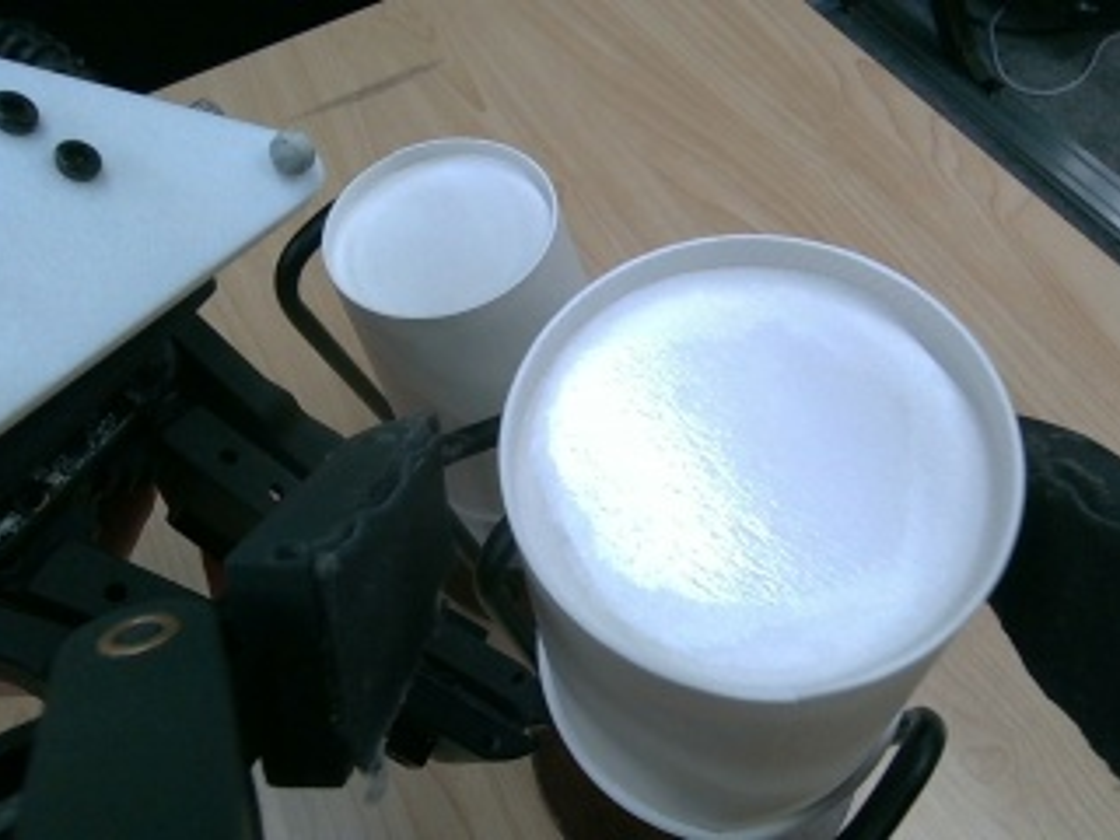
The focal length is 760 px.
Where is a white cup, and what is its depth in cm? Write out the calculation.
Position in the image: (449, 250)
Edge pixels: (355, 323), (566, 229)
Apparent size = √((566 - 355)² + (323 - 229)²) = 231 px
Real size ≈ 5.1 cm
Distance from the camera = focal length × real size / apparent size = 760 × 5.1 / 231 = 16.8 cm
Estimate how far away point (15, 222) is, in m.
0.079
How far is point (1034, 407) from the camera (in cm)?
30.6
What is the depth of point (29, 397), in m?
0.075
